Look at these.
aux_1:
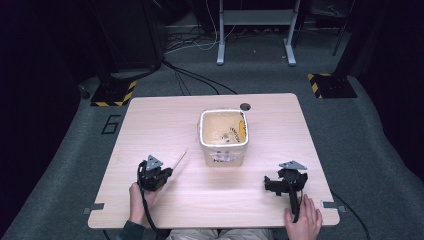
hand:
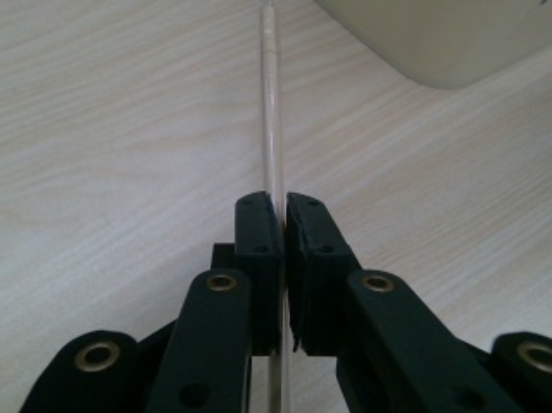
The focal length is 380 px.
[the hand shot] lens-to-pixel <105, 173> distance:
154 mm
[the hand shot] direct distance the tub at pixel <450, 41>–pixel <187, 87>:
123 mm
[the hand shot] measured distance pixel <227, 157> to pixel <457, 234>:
100 mm
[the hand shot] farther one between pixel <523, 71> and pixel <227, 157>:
pixel <523, 71>
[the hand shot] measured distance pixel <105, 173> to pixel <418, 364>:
141 mm
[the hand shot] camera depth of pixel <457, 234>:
156 mm
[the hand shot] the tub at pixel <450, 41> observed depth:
174 mm
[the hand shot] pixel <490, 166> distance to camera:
174 mm
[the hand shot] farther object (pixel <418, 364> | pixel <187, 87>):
pixel <187, 87>
